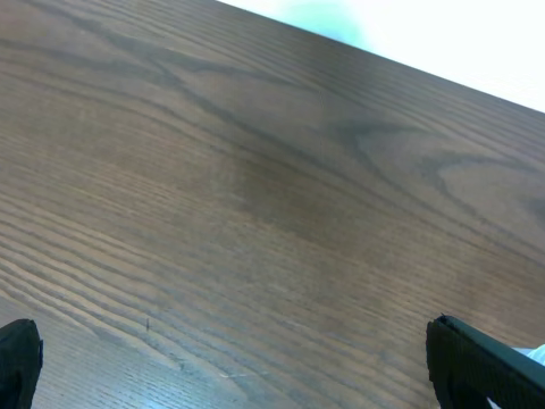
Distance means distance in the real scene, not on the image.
point (479,223) → point (273,328) length ... 217 millimetres
viewer distance to point (479,223) ... 358 millimetres
depth to point (531,245) ... 356 millimetres
lens-to-point (326,30) distance ... 397 millimetres
depth to point (273,328) ... 316 millimetres
point (380,323) depth (from camera) ... 326 millimetres
point (491,120) farther than point (386,378) by ... 73 millimetres
